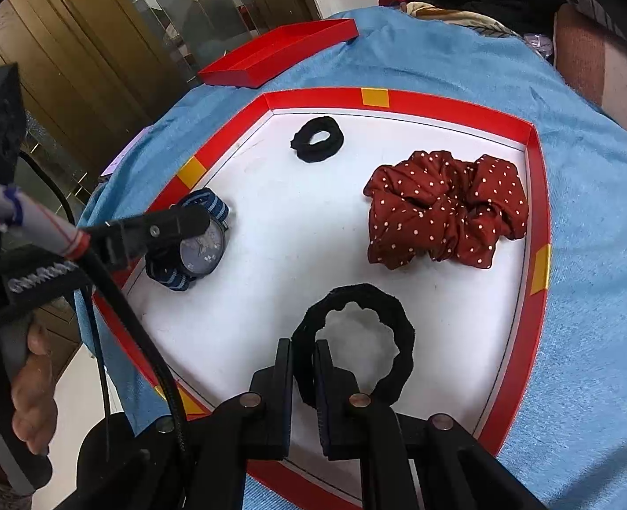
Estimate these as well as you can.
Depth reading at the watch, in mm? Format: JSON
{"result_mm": 160}
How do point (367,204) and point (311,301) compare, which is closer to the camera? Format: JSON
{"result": "point (311,301)"}
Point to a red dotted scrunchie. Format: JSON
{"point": [447, 208]}
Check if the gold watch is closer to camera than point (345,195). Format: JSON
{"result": null}
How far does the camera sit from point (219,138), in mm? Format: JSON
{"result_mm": 232}
